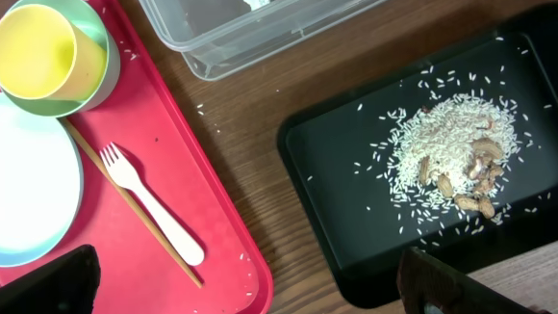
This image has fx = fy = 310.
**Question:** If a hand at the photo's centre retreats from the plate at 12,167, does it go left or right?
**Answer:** right

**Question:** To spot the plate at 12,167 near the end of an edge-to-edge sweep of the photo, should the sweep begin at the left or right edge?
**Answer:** right

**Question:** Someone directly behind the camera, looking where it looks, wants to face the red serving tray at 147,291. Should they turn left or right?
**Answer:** left

